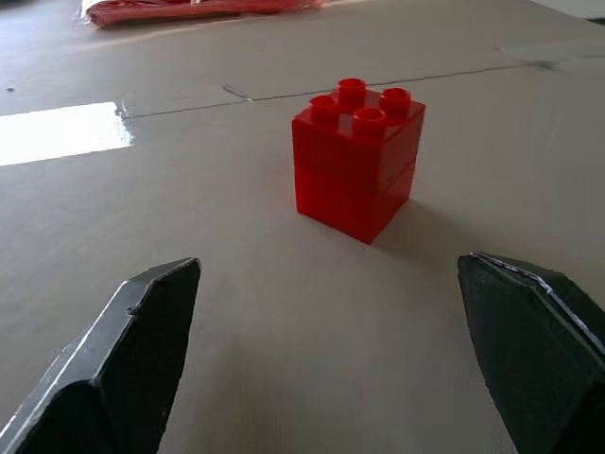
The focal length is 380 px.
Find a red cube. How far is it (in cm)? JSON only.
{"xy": [357, 159], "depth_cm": 11.8}
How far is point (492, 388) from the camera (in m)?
0.08
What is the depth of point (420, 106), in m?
0.13
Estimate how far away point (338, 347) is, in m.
0.10
